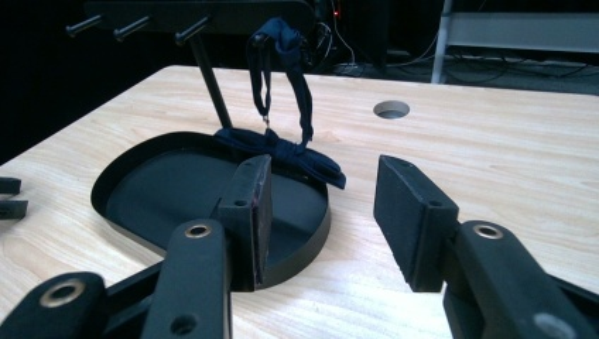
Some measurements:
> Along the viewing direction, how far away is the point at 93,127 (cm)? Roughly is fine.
54 centimeters or so.
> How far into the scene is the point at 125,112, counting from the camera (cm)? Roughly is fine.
57 centimeters from the camera.
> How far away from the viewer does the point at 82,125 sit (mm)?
Roughly 558 millimeters.
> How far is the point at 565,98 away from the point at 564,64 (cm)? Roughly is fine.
About 170 centimeters, straight-line.
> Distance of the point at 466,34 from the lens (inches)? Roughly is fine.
Around 56 inches.
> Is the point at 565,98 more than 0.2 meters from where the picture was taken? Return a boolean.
True
